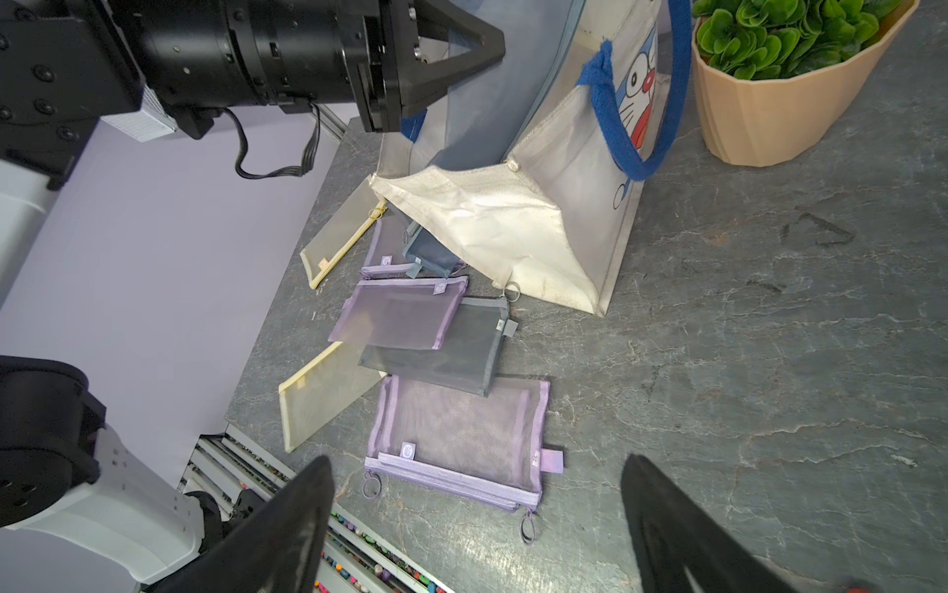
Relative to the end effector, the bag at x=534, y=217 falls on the right.
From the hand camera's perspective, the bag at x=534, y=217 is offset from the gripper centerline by 17mm up.
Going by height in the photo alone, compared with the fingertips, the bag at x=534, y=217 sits higher.
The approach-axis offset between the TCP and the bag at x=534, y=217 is 199mm.
